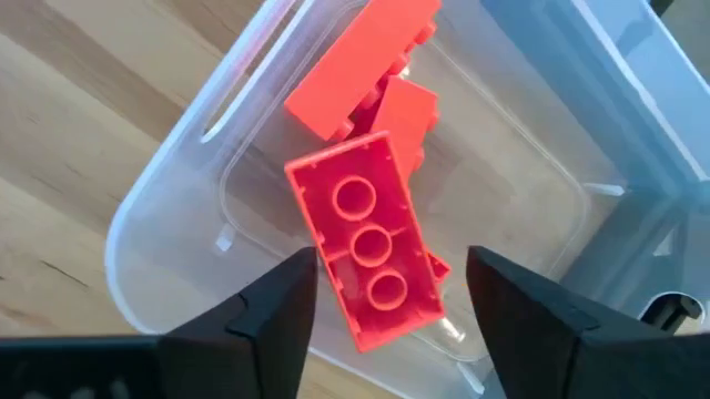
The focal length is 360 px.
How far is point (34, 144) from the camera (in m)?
0.132
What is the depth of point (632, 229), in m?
0.201
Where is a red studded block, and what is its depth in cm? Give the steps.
Pixel: (407, 115)
Edges: (375, 118), (424, 136)
Size in the image = sqrt((424 - 375)^2 + (136 - 118)^2) = 52 px
Actual size ≈ 1.9 cm
Depth = focal length * actual size / size in the image = 360 * 1.9 / 52 = 13.2 cm
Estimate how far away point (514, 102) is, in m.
0.181
